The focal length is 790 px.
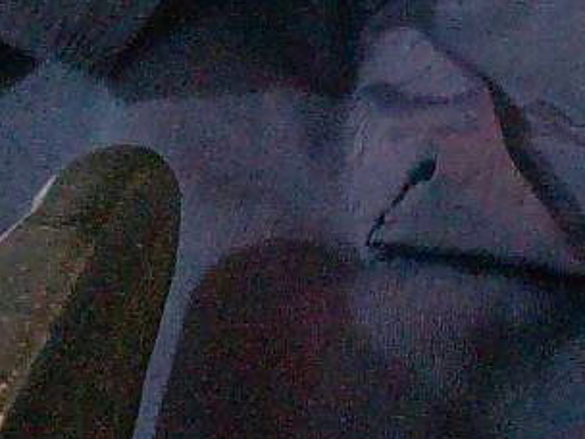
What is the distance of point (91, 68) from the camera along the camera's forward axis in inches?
5.66

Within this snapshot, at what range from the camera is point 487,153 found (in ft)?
0.35

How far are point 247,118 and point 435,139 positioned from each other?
36 millimetres

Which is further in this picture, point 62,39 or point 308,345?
point 62,39

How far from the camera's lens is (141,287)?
8.6 centimetres

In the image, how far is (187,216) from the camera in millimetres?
121

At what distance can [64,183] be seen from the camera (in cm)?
8.5

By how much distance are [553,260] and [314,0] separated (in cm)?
7.6

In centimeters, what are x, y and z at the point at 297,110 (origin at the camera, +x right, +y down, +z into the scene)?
(0.1, -1.8, 13.3)

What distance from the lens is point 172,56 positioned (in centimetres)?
14.4

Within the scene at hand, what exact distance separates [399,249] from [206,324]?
0.092ft

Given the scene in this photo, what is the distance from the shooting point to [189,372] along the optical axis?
0.10 m

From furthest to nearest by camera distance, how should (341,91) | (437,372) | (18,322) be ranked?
(341,91) > (437,372) > (18,322)

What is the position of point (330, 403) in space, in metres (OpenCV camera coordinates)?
(0.005, 0.023, 0.100)

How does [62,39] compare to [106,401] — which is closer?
[106,401]

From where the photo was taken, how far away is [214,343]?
10.7cm

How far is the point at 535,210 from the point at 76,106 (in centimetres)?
8.6

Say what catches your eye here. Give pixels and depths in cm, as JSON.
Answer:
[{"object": "garment", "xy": [331, 37], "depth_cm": 14.4}]
